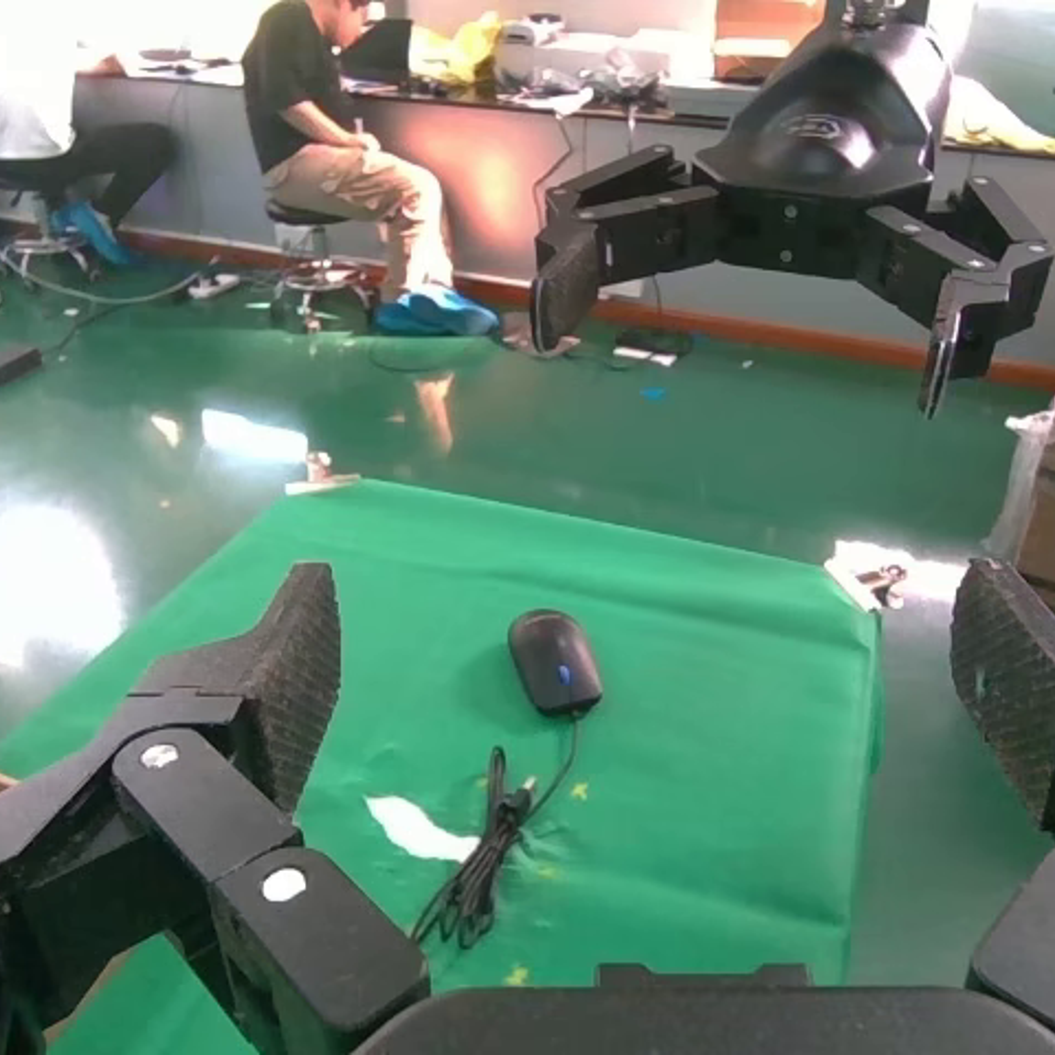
Query: Width across the mouse at <554, 662>, please. Answer in cm. Just the number.
Result: 5.6
Query: Camera-to-mouse at <554, 662> range? Answer in cm. Just the number.
Result: 67.7
